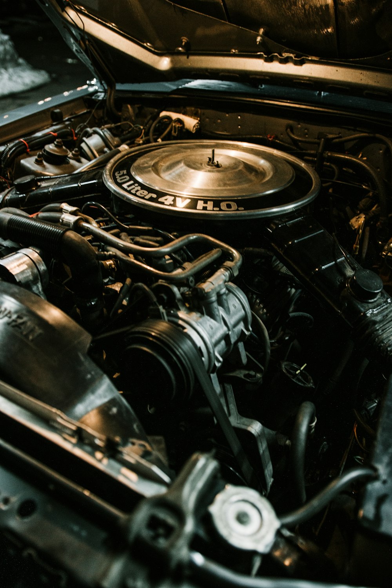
Please report the distance between the lens and the round air filter lid. Measure in inches. A rough figure will do. Tell me briefly.
Answer: Estimated at 42 inches.
Please report the distance between the lens and point [213, 249]. Measure in inches. A rough figure will do. Tell me briefly.
Answer: Estimated at 35 inches.
Please report the distance between the lens and point [243, 82]. Measure in inches. A rough figure will do. Tell me briefly.
Answer: Estimated at 57 inches.
Please report the distance between the lens and point [175, 382]. Measure in inches. A rough figure will do. Tell me briefly.
Answer: Estimated at 30 inches.
Please report the distance between the lens and point [322, 336]. Measure in inches. A rough figure will do. Tell me briefly.
Answer: Estimated at 39 inches.
How far apart are the round air filter lid at [211, 178] and point [322, 336] in real space, point to point, in inches? A rough figure will do. Tell me briefly.
Answer: Straight line: 14 inches.
In the actual world, point [243, 82] is how far from point [213, 249], in inches? A rough figure will do. Answer in a sentence.
Answer: It's about 30 inches.
